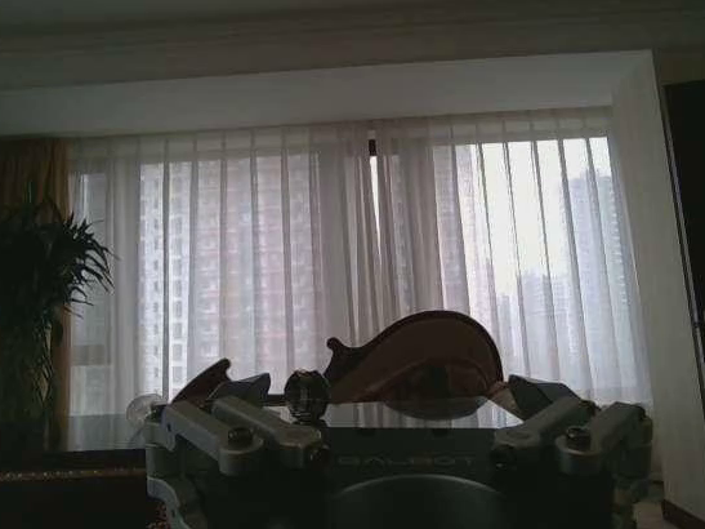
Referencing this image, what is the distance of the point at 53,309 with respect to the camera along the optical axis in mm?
2553

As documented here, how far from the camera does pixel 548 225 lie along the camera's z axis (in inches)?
123.07

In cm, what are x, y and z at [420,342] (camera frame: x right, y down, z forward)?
(33.4, 37.9, 244.6)

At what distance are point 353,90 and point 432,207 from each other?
3.015 feet

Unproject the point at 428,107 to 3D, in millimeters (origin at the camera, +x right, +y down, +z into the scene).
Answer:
(451, -925, 2969)

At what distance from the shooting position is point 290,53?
2404mm

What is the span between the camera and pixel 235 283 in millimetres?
3172

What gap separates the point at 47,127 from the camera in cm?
298.8

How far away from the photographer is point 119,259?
127.35 inches

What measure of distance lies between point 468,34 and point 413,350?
60.22 inches

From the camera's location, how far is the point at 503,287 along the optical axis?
3.111 m

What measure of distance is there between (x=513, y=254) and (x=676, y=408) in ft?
4.013

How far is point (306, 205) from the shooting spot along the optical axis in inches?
126.89

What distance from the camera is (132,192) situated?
3.286m

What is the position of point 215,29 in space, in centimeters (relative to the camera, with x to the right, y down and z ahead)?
(-64.8, -112.1, 241.3)

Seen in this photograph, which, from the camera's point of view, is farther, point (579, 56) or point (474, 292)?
point (474, 292)

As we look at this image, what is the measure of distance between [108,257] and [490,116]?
2613 mm

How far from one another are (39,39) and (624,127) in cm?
296.6

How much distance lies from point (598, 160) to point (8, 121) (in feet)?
11.610

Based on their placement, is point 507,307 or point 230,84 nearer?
point 230,84

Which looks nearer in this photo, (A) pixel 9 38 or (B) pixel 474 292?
(A) pixel 9 38
